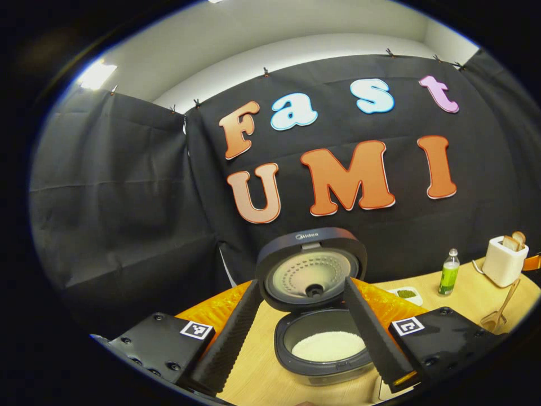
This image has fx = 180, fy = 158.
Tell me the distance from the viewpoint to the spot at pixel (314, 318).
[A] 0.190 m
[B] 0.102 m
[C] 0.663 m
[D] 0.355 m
[D] 0.355 m
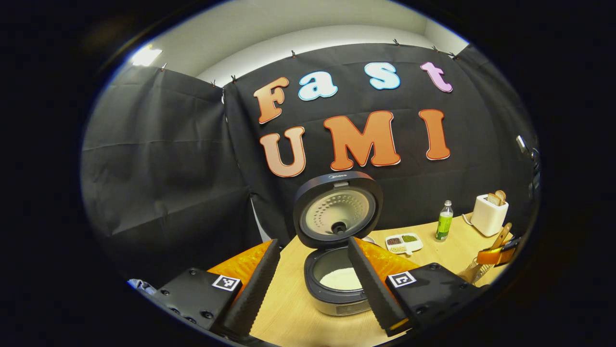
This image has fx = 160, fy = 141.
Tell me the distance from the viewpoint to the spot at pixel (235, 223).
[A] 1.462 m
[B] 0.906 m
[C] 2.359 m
[B] 0.906 m
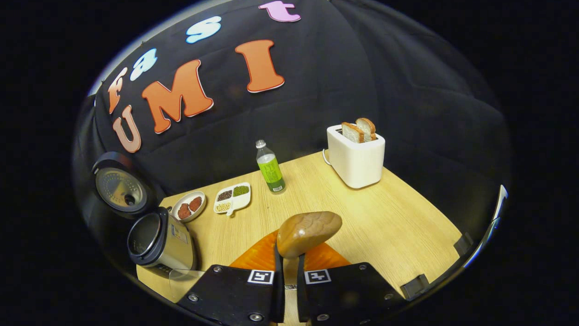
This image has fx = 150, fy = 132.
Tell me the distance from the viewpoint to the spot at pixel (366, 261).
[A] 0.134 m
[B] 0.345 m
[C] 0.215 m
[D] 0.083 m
[C] 0.215 m
